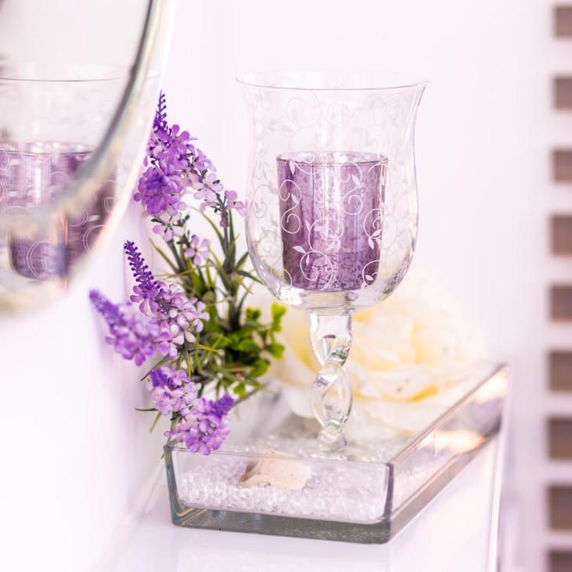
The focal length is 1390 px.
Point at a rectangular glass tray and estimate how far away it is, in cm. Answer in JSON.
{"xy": [332, 480], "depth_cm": 67.9}
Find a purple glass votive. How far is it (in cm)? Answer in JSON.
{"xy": [331, 219], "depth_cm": 67.5}
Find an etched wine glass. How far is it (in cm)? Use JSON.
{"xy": [330, 206], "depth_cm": 67.5}
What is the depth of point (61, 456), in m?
0.629
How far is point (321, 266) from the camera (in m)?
0.679
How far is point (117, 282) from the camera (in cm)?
70.7
